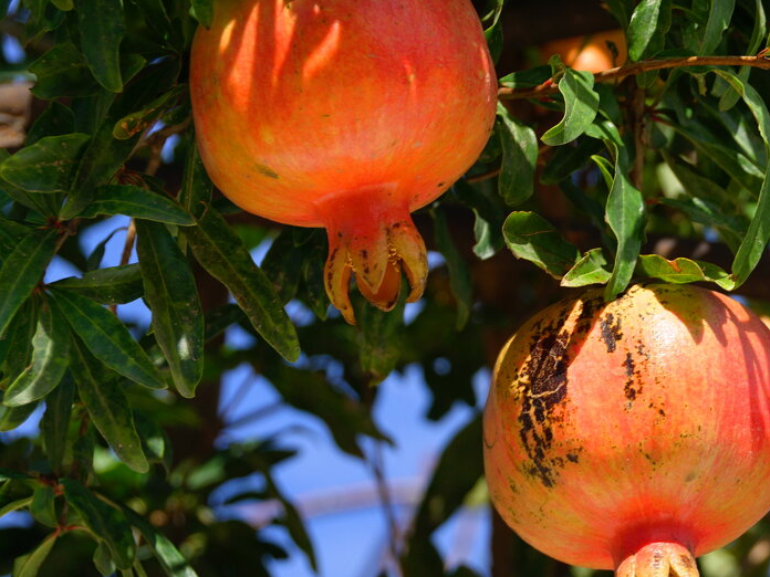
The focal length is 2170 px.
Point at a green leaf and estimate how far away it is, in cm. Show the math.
Pixel: (172, 304)
Edge pixels: (149, 220), (193, 396)
Apparent size = √((193 − 149)² + (396 − 220)²) = 181 px
Actual size ≈ 5.1 cm
Depth = focal length × actual size ÷ apparent size = 2170 × 5.1 ÷ 181 = 61.1 cm
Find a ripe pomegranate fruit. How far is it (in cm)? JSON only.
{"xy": [346, 108], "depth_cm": 56.3}
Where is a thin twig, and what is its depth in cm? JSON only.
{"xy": [757, 64], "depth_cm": 62.2}
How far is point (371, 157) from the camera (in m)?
0.572
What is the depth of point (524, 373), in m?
0.612
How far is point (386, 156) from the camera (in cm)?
57.3
